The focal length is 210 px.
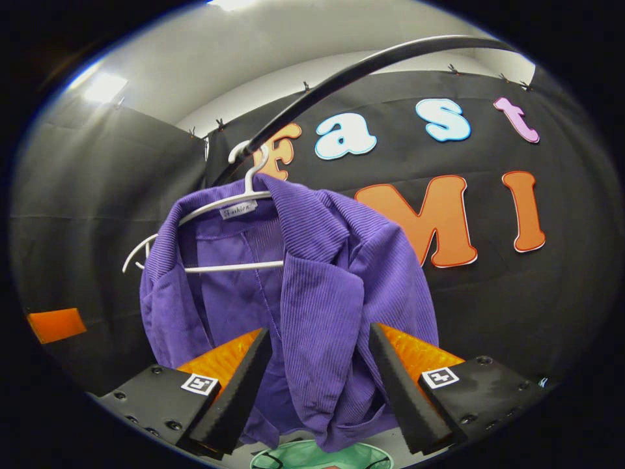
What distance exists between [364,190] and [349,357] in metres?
0.584

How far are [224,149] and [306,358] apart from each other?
1113 mm

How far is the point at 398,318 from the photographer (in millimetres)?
210

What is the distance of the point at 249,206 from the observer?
27.3cm

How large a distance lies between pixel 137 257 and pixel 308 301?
94.6cm

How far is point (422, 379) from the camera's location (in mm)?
63

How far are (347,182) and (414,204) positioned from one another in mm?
238

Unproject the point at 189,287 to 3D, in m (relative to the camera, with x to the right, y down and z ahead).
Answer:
(-0.190, 0.092, 0.275)

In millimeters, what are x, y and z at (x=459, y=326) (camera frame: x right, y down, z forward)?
(479, 332, 495)

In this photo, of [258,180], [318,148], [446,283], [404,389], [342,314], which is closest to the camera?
[404,389]

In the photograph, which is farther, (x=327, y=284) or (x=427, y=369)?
(x=327, y=284)

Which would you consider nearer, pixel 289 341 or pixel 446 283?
pixel 289 341

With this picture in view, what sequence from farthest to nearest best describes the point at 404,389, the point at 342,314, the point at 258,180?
the point at 258,180 > the point at 342,314 > the point at 404,389

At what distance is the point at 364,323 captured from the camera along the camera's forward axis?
0.692 ft

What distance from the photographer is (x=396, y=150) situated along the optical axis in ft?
2.028

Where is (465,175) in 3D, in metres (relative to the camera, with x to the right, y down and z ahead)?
(0.488, -0.218, 0.519)

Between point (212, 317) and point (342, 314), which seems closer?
point (342, 314)

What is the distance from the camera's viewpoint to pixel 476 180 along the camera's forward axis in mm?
500

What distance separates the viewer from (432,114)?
21.97 inches

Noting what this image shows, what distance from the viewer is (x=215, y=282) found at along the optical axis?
28.0 cm

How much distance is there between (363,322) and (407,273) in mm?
82

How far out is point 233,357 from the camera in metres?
0.096

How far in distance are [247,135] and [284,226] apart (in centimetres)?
90.7
